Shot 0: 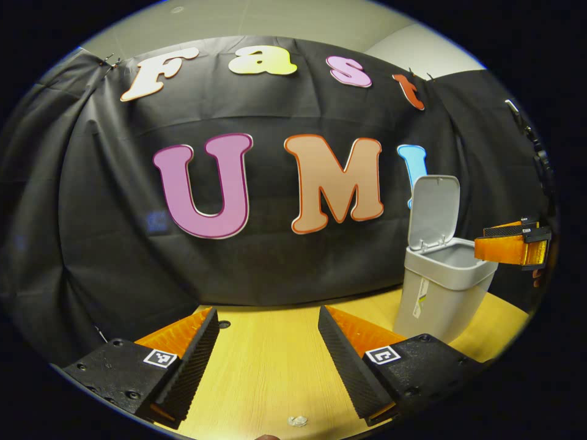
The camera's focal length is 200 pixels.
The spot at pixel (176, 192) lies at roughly 445mm from the camera.
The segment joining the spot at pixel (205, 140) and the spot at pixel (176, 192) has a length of 176mm.
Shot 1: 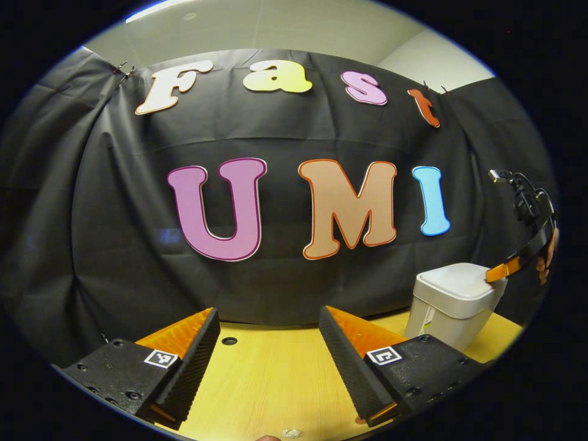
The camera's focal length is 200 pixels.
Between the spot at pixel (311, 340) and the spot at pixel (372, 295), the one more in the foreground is the spot at pixel (311, 340).
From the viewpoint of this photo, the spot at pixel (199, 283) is 499mm away.
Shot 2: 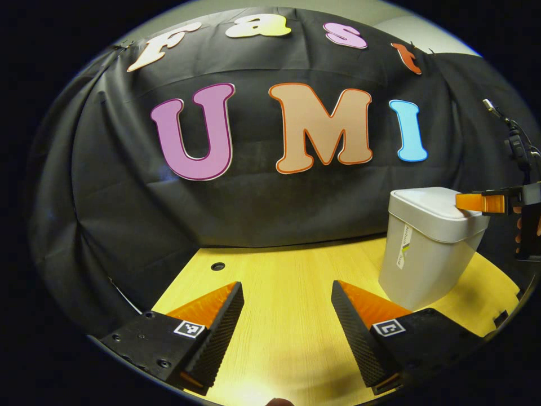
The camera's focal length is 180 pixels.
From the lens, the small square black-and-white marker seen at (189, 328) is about 63mm away.
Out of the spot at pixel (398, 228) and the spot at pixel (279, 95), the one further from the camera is the spot at pixel (279, 95).
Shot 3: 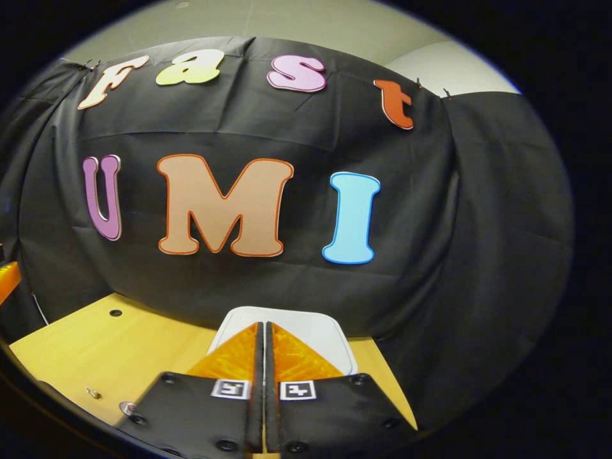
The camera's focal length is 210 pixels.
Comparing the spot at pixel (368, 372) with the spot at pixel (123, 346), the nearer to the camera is the spot at pixel (123, 346).
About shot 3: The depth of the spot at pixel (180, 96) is 393mm.
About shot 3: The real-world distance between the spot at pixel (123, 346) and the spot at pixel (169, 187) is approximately 561mm.
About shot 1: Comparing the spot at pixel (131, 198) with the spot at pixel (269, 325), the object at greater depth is the spot at pixel (269, 325).
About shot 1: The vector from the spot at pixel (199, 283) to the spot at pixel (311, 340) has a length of 390mm.
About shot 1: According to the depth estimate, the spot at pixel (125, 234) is 406mm from the camera.
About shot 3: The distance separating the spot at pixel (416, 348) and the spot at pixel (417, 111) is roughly 1184mm.
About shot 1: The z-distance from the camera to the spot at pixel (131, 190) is 432mm.
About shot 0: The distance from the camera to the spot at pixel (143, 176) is 421mm.
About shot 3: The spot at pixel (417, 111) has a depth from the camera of 654mm.
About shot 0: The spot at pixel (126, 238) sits 403mm from the camera.
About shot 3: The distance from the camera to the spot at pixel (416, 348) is 683mm.
